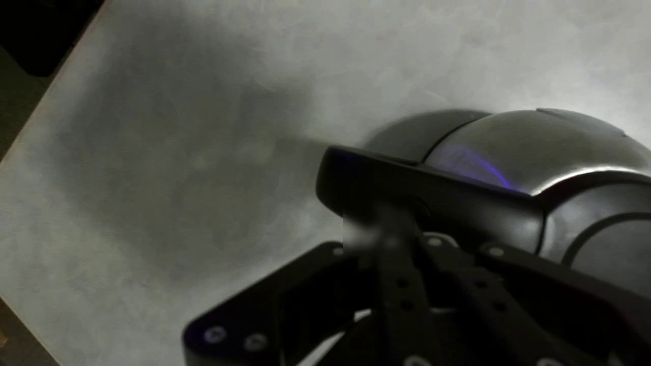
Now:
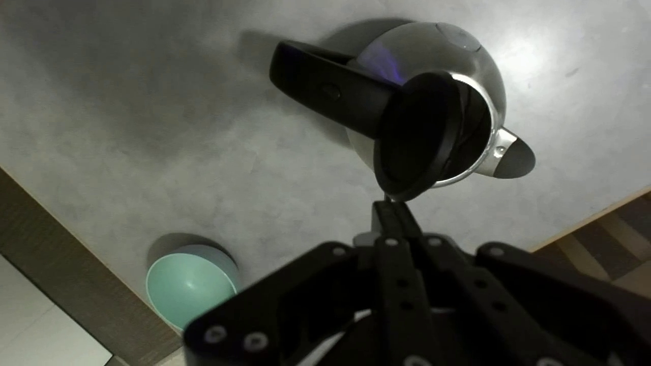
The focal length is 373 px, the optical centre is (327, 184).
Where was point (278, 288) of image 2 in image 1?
on the gripper
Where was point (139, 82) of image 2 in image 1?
[163, 204]
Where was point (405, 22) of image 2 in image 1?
[481, 114]
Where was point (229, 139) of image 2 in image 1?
[265, 264]
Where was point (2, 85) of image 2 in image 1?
[19, 215]
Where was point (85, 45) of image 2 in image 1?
[107, 168]
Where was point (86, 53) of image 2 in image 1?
[108, 176]
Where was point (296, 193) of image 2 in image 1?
hidden
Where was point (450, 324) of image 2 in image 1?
on the gripper
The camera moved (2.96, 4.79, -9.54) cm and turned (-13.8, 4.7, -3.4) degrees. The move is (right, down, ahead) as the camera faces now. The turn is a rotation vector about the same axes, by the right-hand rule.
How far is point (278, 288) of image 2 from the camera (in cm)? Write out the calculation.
Match in image 1: it moves with the camera, so can't triangulate
Depth by eye ≈ 10.1 cm
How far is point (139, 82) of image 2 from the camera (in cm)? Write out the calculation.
Match in image 1: (163, 204)
Lens distortion: small
Without the rotation = (163, 204) rotated by (13.8, -4.7, 3.4) degrees = (123, 101)
Disparity in y = 101 - 82 = 19 px
Pixels from centre = 101 - 184 = -83 px
Depth = (focal length × move down - pixels from centre × move ahead) / disparity = (373 × 4.79 - (-83) × (-9.54)) / 19 = (1786.67 - 791.82) / 19 = 994.85 / 19 = 52.4 cm
